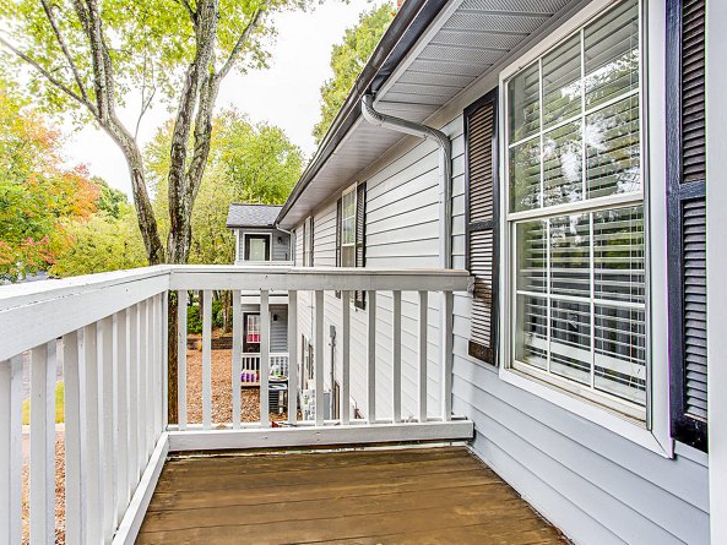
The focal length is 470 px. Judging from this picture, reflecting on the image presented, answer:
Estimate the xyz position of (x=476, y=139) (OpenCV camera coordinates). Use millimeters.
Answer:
(676, -802, 2837)

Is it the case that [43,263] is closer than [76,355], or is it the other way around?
[76,355]

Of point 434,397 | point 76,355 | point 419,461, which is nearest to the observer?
point 76,355

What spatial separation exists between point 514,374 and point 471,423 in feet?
2.08

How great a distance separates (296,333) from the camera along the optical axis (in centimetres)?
280

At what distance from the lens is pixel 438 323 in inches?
143

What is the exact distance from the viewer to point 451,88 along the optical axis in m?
3.09

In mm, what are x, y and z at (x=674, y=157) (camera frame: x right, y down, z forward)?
(908, -336, 1382)

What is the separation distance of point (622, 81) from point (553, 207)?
56 cm

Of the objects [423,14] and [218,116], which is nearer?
[423,14]

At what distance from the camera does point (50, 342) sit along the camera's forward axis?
0.99 metres

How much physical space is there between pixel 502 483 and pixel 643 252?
1399mm

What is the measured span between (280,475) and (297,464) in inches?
5.8

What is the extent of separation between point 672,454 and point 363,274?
173 cm

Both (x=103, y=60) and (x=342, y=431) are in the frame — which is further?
(x=103, y=60)

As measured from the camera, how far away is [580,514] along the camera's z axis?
189 centimetres

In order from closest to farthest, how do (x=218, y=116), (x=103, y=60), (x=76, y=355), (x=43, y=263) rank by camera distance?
(x=76, y=355) < (x=103, y=60) < (x=43, y=263) < (x=218, y=116)

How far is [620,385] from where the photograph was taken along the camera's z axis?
1.71 meters

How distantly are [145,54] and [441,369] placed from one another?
9343mm

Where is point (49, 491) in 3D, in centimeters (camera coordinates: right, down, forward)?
(-64, 45, 96)

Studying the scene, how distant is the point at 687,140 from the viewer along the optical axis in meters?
1.34

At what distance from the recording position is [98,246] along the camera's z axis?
780 inches

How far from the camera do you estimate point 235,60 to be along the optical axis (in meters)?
8.73
